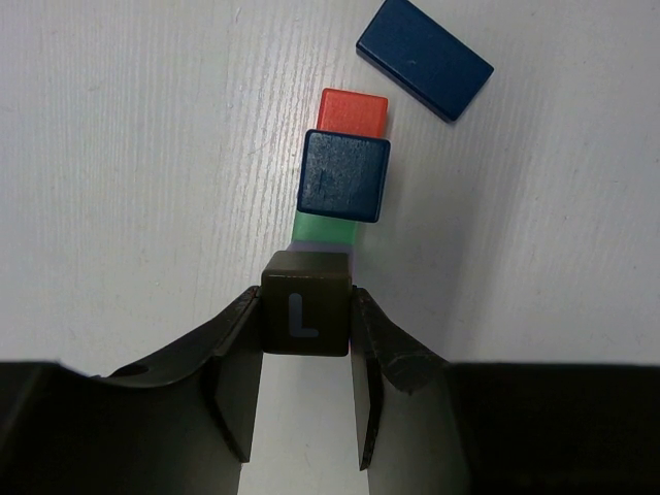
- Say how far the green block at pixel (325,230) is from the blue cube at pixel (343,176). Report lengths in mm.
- 43 millimetres
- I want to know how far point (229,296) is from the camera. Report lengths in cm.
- 23.4 centimetres
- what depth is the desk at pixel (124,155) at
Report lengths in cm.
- 22.1 centimetres
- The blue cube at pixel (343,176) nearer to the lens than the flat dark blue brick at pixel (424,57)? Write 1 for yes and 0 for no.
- 1
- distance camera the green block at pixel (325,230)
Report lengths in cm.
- 18.1 centimetres
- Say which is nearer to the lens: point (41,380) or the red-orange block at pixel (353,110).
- Point (41,380)
